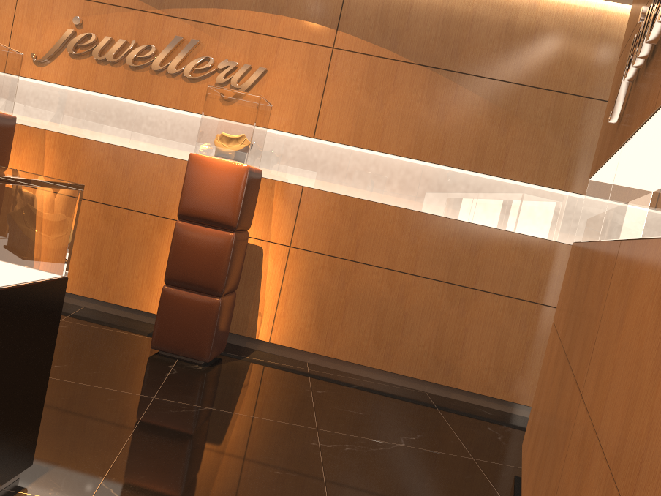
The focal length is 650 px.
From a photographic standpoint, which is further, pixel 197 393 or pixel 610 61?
pixel 610 61

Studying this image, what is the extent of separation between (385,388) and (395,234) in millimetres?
1248

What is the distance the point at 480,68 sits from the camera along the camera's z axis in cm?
518

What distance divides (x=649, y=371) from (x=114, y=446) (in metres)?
2.58

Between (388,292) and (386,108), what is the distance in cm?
150

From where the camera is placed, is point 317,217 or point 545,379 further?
point 317,217

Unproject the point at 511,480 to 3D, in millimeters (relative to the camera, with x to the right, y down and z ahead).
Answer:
(1067, 1369, 3832)

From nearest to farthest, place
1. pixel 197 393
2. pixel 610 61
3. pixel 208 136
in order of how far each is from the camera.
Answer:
pixel 197 393
pixel 208 136
pixel 610 61

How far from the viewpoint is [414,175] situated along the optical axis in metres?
5.28

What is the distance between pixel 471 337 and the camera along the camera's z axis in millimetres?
5288

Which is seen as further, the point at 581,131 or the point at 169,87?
the point at 169,87

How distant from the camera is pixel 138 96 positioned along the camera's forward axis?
550 cm

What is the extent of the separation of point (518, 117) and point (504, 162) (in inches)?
14.6

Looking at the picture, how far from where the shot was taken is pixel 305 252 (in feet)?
17.7

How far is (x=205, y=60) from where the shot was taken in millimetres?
5419

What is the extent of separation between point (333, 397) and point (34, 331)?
263 centimetres

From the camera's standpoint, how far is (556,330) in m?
3.75

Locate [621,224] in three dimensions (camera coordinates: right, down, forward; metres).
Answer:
(0.97, -0.08, 2.18)

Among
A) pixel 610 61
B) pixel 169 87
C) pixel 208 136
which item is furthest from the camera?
pixel 169 87

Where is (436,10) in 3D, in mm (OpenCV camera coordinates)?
(844, -1896, 5199)

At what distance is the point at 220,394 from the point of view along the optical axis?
419 cm

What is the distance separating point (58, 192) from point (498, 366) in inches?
154

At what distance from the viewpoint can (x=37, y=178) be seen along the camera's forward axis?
7.65 ft
